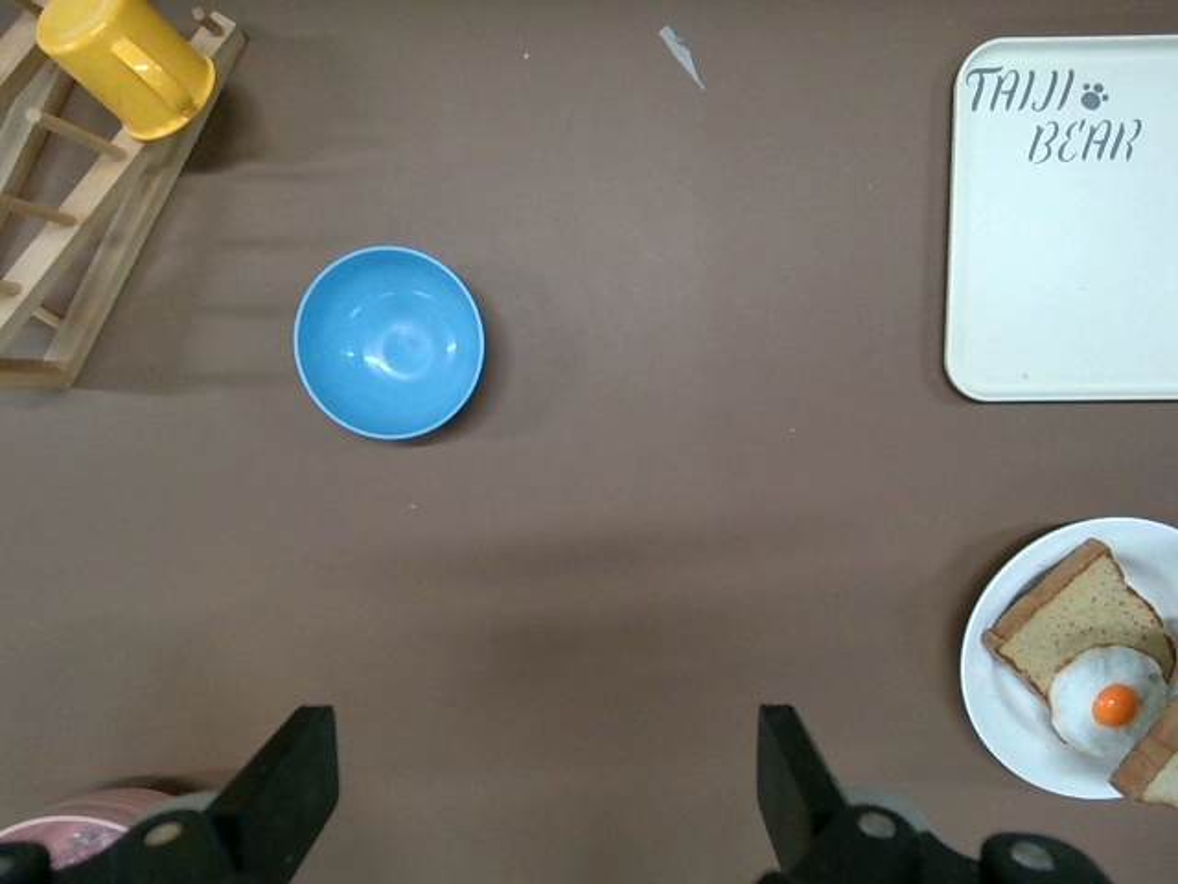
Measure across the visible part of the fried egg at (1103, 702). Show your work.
Actual size ~ 8.3 cm
Edges: (1081, 748), (1130, 649)
Size in the image = sqrt((1130 - 1081)**2 + (748 - 649)**2) = 110 px
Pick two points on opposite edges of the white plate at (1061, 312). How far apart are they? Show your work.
Actual size ~ 26.7 cm
Edges: (1061, 39), (1061, 398)
Size in the image = 398 - 39 = 359 px
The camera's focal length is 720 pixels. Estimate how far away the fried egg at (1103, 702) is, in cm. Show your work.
Depth = focal length * actual size / size in the image = 720 * 8.3 / 110 = 54.3 cm
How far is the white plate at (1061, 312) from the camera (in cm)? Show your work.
Depth = focal length * actual size / size in the image = 720 * 26.7 / 359 = 53.5 cm
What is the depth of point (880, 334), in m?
0.548
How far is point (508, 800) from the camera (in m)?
0.583
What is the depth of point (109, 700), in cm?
58.0
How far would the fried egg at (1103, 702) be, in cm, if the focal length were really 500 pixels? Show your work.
Depth = focal length * actual size / size in the image = 500 * 8.3 / 110 = 37.7 cm
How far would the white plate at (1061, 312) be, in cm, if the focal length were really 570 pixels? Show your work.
Depth = focal length * actual size / size in the image = 570 * 26.7 / 359 = 42.4 cm
